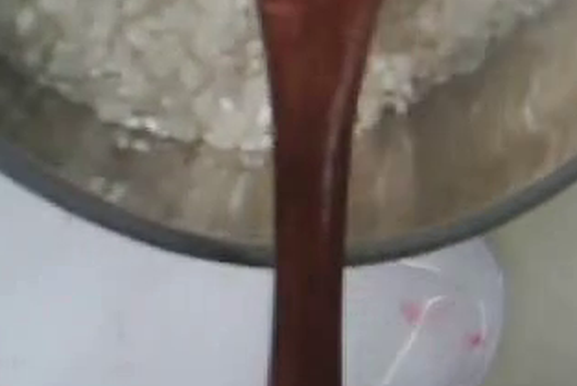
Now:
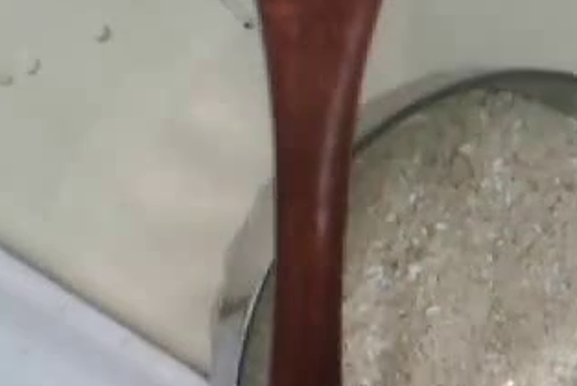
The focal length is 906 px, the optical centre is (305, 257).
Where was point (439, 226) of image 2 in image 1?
out of view
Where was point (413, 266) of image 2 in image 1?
out of view
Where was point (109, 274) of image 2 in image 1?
out of view
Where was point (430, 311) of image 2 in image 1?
out of view
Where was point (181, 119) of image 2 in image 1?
out of view
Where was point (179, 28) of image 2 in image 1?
out of view
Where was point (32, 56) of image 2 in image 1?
out of view
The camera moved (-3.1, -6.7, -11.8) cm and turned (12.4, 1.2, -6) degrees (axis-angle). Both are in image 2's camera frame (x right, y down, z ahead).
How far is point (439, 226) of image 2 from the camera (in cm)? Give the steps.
In image 1: out of view, so can't triangulate
Depth by eye ≈ 23.1 cm
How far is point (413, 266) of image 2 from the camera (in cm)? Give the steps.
In image 1: out of view, so can't triangulate
Depth by eye ≈ 23.2 cm
